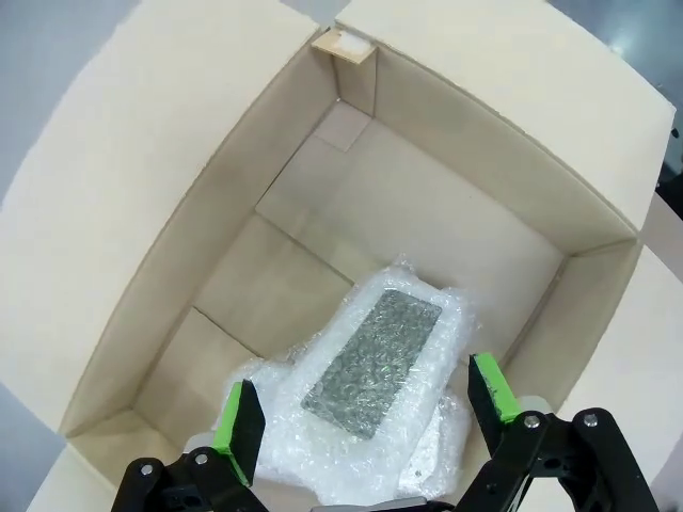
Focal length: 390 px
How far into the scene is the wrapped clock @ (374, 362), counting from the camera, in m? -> approx. 0.211 m
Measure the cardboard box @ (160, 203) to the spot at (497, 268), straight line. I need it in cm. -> approx. 25.5 cm
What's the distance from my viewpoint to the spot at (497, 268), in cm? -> approx. 29.9 cm
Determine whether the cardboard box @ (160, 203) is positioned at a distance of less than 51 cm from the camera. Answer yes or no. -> yes
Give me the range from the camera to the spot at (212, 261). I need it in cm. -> approx. 30.6 cm
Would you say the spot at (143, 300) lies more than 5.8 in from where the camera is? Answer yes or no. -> yes
